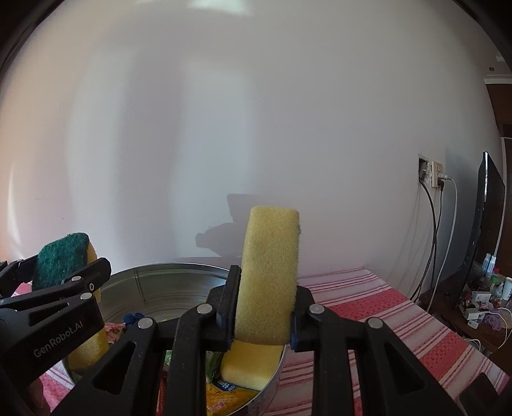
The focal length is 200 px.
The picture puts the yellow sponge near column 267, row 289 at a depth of 84 millimetres.
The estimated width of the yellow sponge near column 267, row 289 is 25 millimetres.
